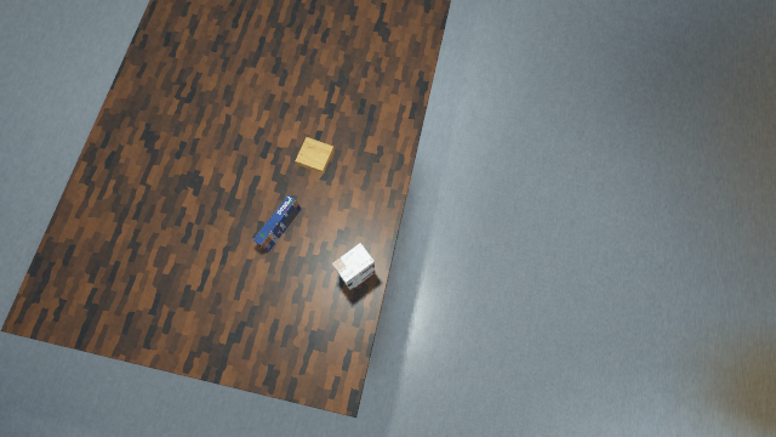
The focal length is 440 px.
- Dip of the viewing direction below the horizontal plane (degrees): 74°
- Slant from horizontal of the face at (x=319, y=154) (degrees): 2°
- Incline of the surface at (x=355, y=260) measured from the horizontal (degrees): 0°
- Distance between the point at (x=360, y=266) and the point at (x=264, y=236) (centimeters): 28 cm
